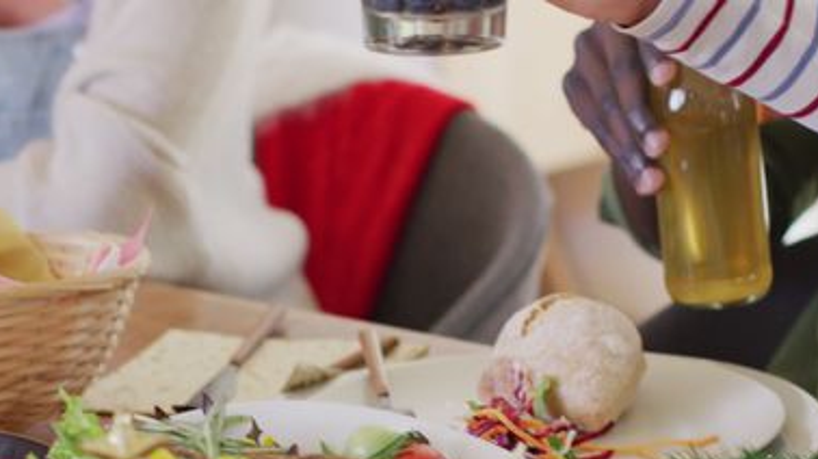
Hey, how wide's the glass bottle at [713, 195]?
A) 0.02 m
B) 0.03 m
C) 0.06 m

C

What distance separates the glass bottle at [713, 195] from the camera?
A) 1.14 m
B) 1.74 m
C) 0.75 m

B

